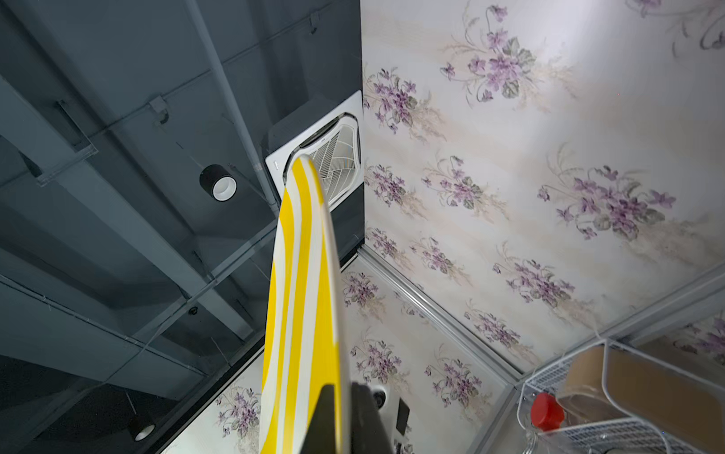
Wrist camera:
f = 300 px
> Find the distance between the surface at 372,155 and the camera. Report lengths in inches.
27.7 inches
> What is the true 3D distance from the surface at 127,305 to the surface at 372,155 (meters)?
2.708 meters
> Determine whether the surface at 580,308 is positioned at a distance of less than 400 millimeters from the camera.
No
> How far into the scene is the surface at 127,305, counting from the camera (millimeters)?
2357 millimeters
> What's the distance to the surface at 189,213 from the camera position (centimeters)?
248.8 centimeters
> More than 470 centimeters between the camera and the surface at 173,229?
No
